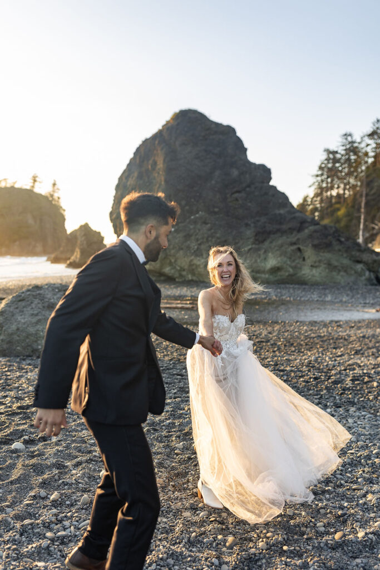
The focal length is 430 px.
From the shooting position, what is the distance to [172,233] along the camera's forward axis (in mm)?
33094

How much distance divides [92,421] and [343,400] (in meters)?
5.46

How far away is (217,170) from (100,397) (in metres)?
34.7

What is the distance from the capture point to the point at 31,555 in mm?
3146

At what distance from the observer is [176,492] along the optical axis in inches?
163

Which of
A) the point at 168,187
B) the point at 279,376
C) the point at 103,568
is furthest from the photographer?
the point at 168,187

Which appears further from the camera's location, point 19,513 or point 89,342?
point 19,513

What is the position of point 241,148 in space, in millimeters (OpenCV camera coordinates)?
(4490, -11805, 36906)

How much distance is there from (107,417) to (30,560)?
162 centimetres

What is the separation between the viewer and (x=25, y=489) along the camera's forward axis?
4.12 m

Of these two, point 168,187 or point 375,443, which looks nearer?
point 375,443

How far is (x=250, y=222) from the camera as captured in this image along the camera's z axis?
32844mm

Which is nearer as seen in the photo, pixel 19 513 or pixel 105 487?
pixel 105 487

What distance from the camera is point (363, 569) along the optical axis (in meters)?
3.04

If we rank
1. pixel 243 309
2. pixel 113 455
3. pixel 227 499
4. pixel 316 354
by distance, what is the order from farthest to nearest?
pixel 316 354, pixel 243 309, pixel 227 499, pixel 113 455

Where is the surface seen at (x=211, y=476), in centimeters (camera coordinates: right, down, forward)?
(19, 171, 380)

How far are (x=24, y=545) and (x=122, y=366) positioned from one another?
199 cm

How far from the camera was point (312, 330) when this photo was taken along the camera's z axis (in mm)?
12539

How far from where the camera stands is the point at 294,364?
28.9ft

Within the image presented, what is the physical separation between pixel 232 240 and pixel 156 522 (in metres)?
30.1

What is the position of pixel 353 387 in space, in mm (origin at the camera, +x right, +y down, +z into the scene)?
(2835, 1769, 7371)

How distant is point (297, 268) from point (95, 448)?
25046 millimetres

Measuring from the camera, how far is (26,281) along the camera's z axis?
30.4 meters
